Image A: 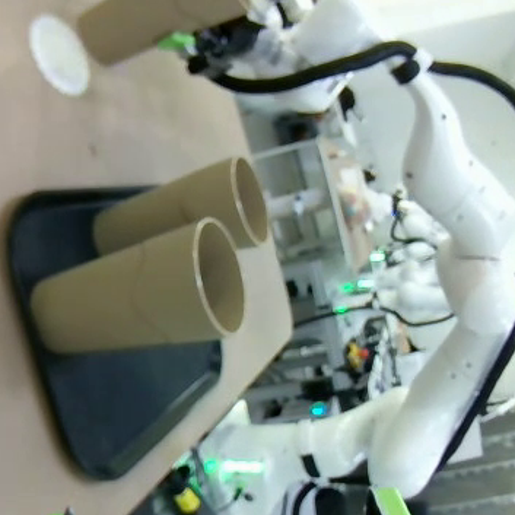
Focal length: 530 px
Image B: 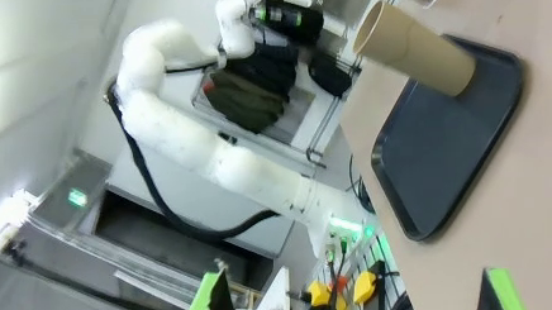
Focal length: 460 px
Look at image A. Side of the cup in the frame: left.
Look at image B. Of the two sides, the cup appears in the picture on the right.
